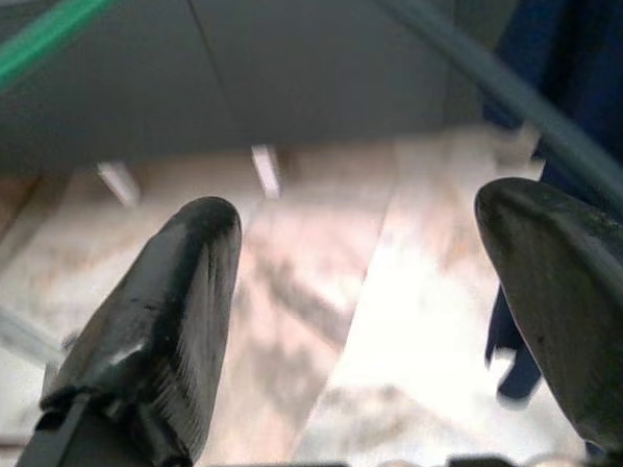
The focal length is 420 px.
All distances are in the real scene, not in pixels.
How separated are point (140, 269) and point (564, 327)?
0.07 m

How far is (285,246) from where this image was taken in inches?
41.01

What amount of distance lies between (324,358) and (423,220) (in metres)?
0.41

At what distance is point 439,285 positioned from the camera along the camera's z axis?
2.896 ft

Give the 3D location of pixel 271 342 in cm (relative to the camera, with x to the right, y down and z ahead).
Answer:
(-8.3, 22.5, 87.8)

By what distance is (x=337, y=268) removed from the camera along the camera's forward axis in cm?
96.6

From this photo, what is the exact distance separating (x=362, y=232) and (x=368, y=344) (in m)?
0.29

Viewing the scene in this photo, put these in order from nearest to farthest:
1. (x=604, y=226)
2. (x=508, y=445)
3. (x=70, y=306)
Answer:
1. (x=604, y=226)
2. (x=508, y=445)
3. (x=70, y=306)

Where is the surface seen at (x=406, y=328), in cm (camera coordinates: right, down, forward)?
(18.9, 18.9, 83.6)

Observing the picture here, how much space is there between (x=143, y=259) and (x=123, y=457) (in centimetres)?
2.9

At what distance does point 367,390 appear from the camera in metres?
0.77

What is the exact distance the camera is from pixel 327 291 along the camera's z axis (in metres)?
0.93

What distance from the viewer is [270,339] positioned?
2.901ft

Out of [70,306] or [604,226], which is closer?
[604,226]

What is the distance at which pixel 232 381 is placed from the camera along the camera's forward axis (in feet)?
2.76

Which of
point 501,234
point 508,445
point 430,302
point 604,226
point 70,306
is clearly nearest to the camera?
point 604,226

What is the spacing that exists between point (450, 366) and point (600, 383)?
769 millimetres

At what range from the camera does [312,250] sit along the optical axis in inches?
40.03

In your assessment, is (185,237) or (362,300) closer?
(185,237)

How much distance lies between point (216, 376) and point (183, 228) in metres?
0.03

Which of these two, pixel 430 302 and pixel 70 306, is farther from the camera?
pixel 70 306

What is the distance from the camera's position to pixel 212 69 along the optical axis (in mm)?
722

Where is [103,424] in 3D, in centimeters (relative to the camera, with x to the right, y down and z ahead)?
(-2.5, 2.3, 5.2)
